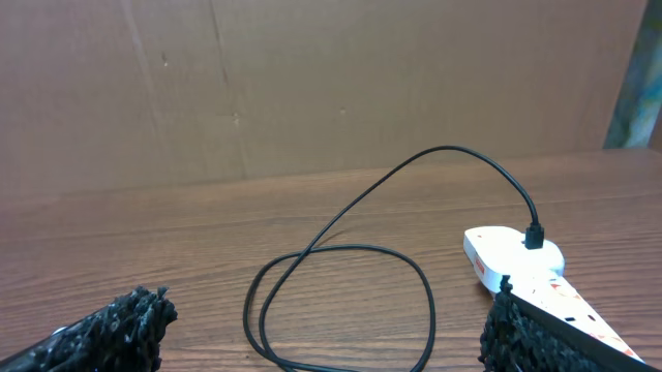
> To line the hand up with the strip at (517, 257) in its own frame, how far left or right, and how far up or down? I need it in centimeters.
16.5 centimetres right, then 10.9 centimetres down
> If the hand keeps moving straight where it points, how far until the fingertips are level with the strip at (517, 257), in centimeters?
16.9 centimetres
